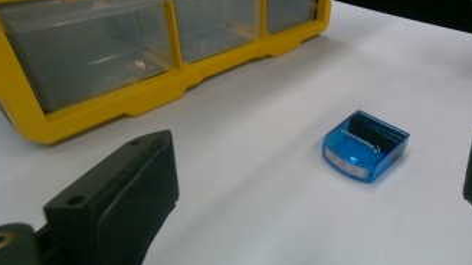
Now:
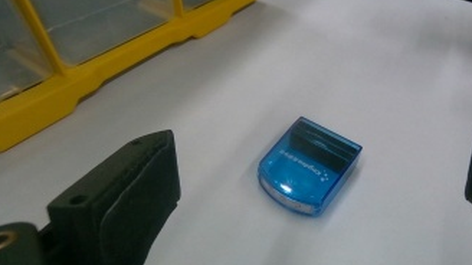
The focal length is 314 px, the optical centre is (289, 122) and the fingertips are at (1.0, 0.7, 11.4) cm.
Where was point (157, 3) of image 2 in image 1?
[245, 28]
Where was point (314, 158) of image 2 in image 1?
[369, 137]
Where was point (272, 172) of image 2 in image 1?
[334, 143]
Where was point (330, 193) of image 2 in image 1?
[381, 162]
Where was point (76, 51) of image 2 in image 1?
[189, 55]
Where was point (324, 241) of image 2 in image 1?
[374, 200]
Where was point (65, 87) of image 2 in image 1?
[180, 76]
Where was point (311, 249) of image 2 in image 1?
[363, 204]
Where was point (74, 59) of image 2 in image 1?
[188, 59]
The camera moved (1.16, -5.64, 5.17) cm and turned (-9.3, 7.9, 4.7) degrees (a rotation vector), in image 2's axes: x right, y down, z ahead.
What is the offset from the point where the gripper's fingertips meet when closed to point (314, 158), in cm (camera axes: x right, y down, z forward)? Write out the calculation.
Same point in image 1: (369, 137)
Lens distortion: small
With the camera's turn undone = (369, 137) rotated by (9.3, -7.9, -4.7) degrees = (323, 81)
Parallax in y = 81 - 158 = -77 px
Pixels from centre = 81 - 122 = -41 px
Depth = (focal length × move down - pixels from centre × move ahead) / parallax = (314 × (-5.64) - (-41) × 5.17) / (-77) = (-1770.96 - (-211.97)) / (-77) = -1558.99 / (-77) = 20.2 cm
Right of the camera = (x - centre x) × depth / focal length = (314 - 289) × 20.2 / 314 = 1.6 cm
Down from the camera = (y - centre y) × depth / focal length = (158 - 122) × 20.2 / 314 = 2.3 cm
From the fingertips = (right, down, depth) - fingertips = (1.6, 2.3, 20.2) - (1.0, 0.7, 11.4) = (0.6, 1.6, 8.8) cm
Between the fingers? no
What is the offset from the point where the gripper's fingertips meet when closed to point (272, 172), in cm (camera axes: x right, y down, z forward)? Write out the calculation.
Same point in image 1: (334, 143)
Lens distortion: small
With the camera's turn undone = (334, 143) rotated by (9.3, -7.9, -4.7) degrees = (290, 90)
Parallax in y = 90 - 172 = -82 px
Pixels from centre = 90 - 122 = -32 px
Depth = (focal length × move down - pixels from centre × move ahead) / parallax = (314 × (-5.64) - (-32) × 5.17) / (-82) = (-1770.96 - (-165.44)) / (-82) = -1605.52 / (-82) = 19.6 cm
Right of the camera = (x - centre x) × depth / focal length = (272 - 289) × 19.6 / 314 = -1.1 cm
Down from the camera = (y - centre y) × depth / focal length = (172 - 122) × 19.6 / 314 = 3.1 cm
From the fingertips = (right, down, depth) - fingertips = (-1.1, 3.1, 19.6) - (1.0, 0.7, 11.4) = (-2.1, 2.4, 8.2) cm
Between the fingers? no
